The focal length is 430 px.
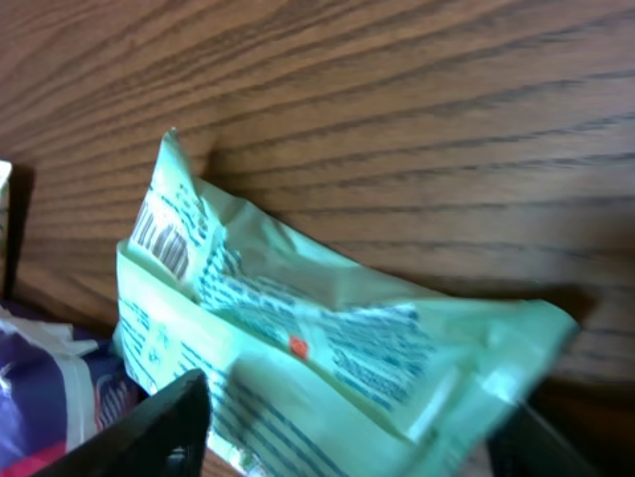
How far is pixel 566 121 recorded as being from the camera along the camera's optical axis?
0.290ft

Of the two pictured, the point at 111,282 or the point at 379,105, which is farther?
the point at 111,282

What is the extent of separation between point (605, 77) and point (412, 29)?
4.8 centimetres

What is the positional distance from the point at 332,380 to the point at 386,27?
0.092m

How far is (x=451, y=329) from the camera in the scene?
0.295ft

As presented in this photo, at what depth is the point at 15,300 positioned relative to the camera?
0.237 meters

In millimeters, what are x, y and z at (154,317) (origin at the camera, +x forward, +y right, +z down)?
(127, -47, 23)

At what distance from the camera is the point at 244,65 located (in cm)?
14.6

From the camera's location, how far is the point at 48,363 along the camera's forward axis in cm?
14.1

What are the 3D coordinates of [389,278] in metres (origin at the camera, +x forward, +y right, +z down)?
(0.110, 0.019, 0.010)

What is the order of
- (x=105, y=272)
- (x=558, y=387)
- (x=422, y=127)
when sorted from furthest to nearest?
1. (x=105, y=272)
2. (x=422, y=127)
3. (x=558, y=387)

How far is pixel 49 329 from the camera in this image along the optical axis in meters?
0.164

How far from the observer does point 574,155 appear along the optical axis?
8.7cm

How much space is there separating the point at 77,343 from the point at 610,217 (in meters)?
0.166

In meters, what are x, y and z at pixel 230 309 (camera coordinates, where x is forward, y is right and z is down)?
(0.113, -0.022, 0.018)

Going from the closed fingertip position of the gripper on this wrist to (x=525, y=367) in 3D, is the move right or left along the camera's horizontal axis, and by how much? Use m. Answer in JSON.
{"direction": "right", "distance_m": 0.034}

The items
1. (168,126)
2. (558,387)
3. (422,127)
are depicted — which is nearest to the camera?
(558,387)

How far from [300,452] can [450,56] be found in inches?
3.93

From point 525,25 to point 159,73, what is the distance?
5.34 inches

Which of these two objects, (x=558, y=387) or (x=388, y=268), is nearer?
(x=558, y=387)

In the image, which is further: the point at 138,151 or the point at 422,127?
the point at 138,151

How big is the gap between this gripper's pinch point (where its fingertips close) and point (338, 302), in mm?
22

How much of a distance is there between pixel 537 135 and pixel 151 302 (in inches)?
4.35

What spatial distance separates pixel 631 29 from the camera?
0.082m

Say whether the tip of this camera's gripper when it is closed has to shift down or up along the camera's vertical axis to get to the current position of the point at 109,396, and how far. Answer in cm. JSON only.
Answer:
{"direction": "down", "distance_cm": 2.0}

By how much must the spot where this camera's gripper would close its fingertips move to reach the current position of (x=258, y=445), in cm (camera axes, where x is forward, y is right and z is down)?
(0.7, -2.0, 1.4)

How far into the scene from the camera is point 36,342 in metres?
0.151
